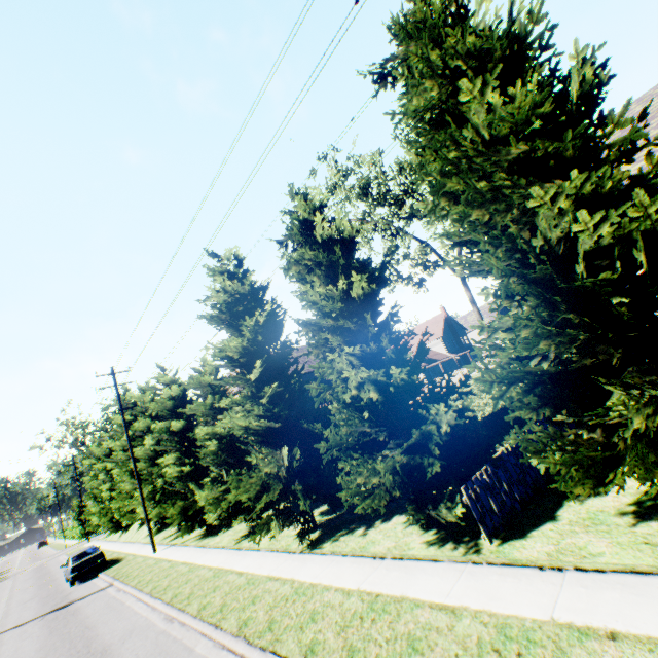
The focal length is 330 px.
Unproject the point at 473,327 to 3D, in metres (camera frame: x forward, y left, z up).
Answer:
(7.21, -3.17, 0.03)

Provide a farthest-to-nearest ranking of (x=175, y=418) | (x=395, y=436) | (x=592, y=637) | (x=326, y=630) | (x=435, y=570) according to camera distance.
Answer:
(x=175, y=418)
(x=395, y=436)
(x=435, y=570)
(x=326, y=630)
(x=592, y=637)

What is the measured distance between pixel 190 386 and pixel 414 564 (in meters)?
13.7

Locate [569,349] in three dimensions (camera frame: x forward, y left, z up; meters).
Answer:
(5.38, -3.92, -0.33)

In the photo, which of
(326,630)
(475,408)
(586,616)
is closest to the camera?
(586,616)

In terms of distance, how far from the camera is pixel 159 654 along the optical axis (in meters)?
8.08

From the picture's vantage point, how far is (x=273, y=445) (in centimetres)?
1296

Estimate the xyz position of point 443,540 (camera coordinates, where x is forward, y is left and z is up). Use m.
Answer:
(7.98, -2.78, -5.13)

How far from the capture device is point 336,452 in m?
9.52

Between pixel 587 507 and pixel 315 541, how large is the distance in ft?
26.9

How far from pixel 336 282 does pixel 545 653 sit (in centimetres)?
852

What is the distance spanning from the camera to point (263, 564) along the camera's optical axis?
10.8 metres

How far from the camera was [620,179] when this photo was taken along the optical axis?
494cm

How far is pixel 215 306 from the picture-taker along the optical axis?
13.8 m

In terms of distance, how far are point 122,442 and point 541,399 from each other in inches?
1273

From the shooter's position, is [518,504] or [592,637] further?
[518,504]

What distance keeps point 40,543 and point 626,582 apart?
11247 cm

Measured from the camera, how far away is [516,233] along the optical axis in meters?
5.54

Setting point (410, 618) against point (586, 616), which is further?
point (410, 618)

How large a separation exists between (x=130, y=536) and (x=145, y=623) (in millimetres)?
26118

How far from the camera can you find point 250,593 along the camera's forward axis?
9.09 m

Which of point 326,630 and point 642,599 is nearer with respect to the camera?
point 642,599

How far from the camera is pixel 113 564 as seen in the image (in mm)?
21078
